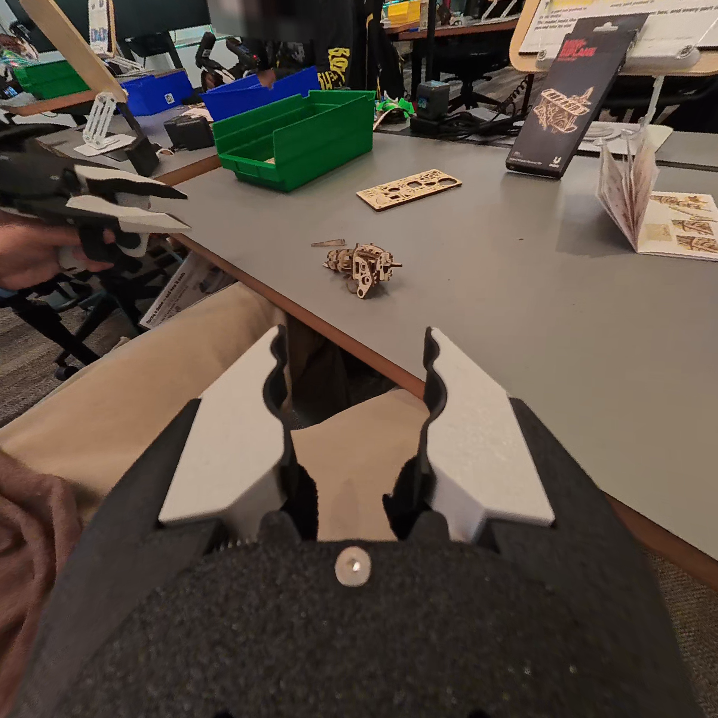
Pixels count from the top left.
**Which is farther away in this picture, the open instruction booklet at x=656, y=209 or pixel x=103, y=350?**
Farther: pixel x=103, y=350

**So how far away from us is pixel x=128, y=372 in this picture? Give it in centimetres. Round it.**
The depth is 37 cm.

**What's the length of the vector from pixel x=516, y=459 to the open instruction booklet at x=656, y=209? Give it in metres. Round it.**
The distance is about 0.53 m.

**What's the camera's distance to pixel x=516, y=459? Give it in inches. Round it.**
It's about 3 in away.

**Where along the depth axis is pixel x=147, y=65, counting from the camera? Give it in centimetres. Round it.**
Estimated at 287 cm.

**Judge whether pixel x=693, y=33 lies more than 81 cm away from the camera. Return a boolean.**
False

